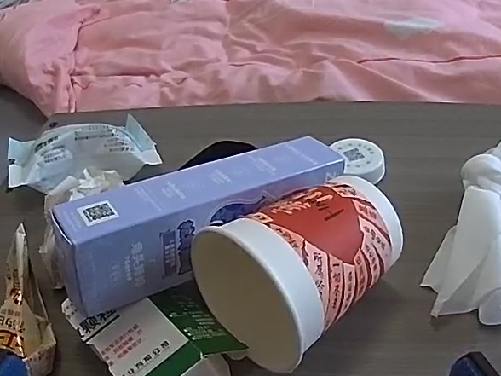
Would pulling the white cap located at (364, 159) toward the red-and-white paper cup located at (279, 274) mean dragging it to the left in the image? -> yes
Would the white cap located at (364, 159) get closer to the centre if the camera's view shifted left? -> no
Scanning the photo from top to bottom, which of the white cap located at (364, 159) or the red-and-white paper cup located at (279, 274) would you reach first? -> the white cap
Would the lavender box located at (122, 243) appear on the right or left if this photo were shown unmirrored? -> left
Reading the image line by line, starting at the top like a page of text, which of the white cap located at (364, 159) or the red-and-white paper cup located at (279, 274) comes earlier? -> the white cap
